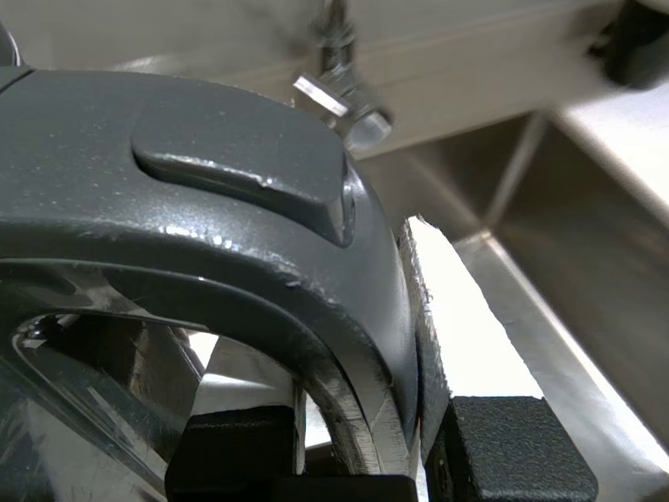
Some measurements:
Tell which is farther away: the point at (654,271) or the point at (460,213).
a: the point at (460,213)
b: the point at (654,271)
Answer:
a
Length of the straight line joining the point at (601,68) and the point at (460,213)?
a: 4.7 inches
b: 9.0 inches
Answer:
b
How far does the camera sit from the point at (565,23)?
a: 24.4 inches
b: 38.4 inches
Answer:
a
